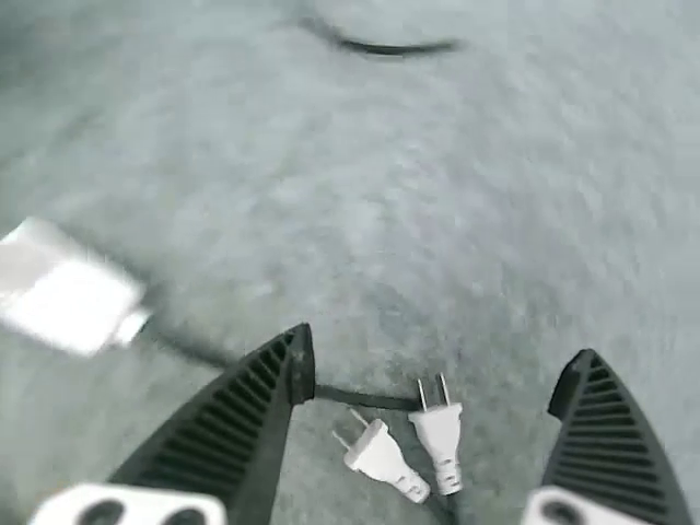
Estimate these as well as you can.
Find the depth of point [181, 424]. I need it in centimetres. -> Looks like 9.2 cm.
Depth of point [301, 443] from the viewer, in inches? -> It's 8.6 in away.
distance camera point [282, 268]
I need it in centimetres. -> The camera is 22.9 cm from point [282, 268].
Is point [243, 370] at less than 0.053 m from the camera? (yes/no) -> No.
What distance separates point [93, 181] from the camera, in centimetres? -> 21.5 cm from the camera.
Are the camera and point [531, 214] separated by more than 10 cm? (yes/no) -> Yes.
